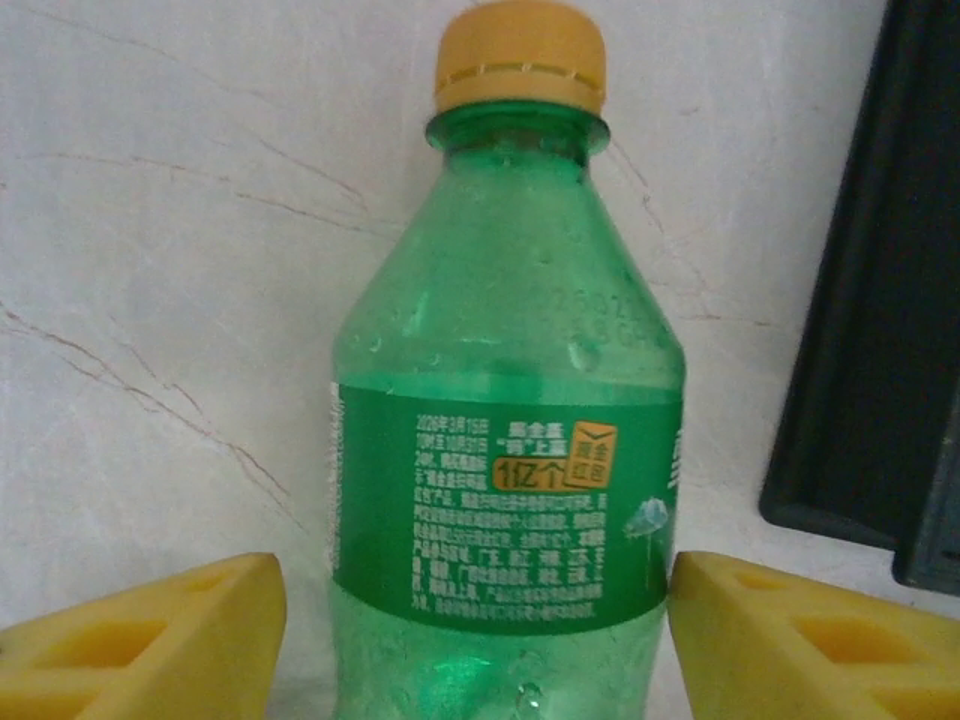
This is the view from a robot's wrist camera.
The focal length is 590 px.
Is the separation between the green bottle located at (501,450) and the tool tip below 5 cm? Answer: yep
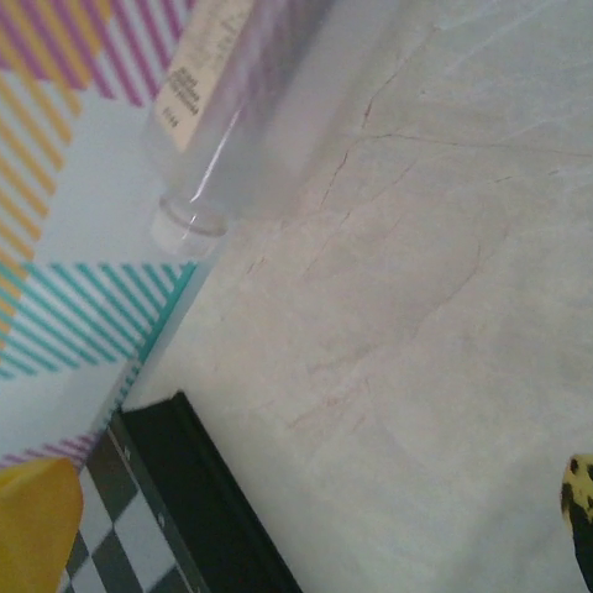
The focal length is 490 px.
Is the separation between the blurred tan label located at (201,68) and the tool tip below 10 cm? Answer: nope
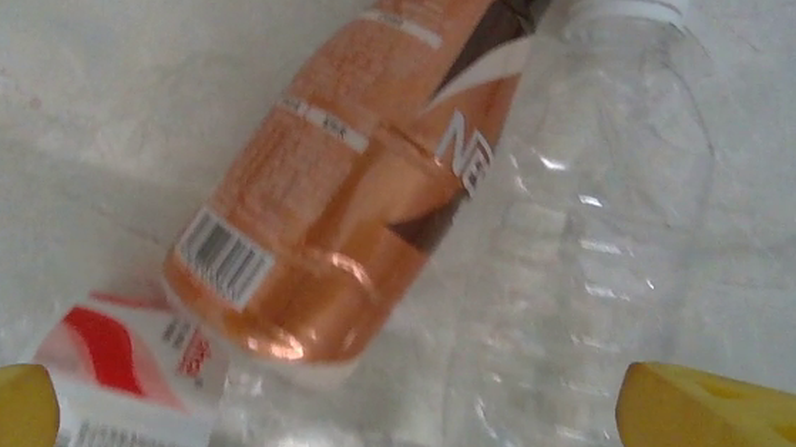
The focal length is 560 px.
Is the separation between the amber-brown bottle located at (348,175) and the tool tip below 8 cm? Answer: yep
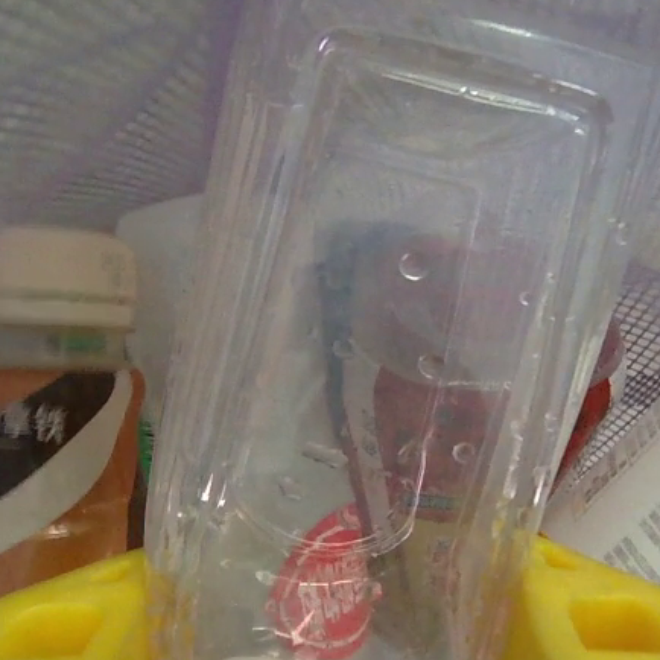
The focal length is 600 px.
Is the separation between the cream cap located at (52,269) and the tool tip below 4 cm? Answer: nope
